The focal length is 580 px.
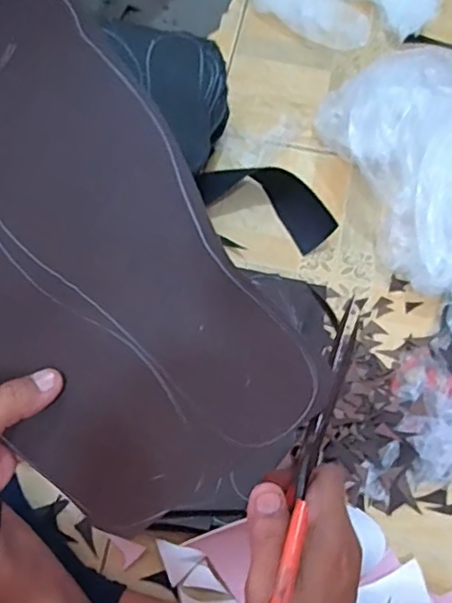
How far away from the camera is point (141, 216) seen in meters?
0.326

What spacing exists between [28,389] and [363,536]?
0.406 meters

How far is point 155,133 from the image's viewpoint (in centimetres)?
31.7

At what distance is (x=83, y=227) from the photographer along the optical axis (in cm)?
32.3

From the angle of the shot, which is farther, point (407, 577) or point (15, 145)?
point (407, 577)

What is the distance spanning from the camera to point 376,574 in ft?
1.836

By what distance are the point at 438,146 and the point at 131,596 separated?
2.020ft

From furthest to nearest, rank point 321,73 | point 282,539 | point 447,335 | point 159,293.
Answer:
1. point 321,73
2. point 447,335
3. point 159,293
4. point 282,539

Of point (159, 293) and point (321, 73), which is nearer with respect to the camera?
point (159, 293)

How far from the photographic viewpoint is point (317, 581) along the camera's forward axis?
0.307m

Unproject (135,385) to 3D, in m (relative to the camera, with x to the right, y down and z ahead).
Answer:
(-0.055, 0.052, 0.340)

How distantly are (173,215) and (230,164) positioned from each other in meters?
0.511

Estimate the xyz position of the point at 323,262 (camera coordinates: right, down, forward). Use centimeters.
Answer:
(12.3, -4.6, 77.0)

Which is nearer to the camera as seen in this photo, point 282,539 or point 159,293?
point 282,539

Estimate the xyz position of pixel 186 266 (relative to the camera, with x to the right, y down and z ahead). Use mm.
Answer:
(-23, -19, 332)

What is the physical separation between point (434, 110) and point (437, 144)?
0.142 feet

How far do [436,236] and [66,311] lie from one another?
0.508 m

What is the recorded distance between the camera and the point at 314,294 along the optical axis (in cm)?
73.0

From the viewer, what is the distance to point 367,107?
0.761 metres

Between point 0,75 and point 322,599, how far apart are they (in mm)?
318

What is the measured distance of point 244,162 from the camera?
819 millimetres

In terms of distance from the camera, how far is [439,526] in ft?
2.036

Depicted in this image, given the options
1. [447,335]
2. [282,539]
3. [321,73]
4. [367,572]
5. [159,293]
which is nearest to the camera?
[282,539]
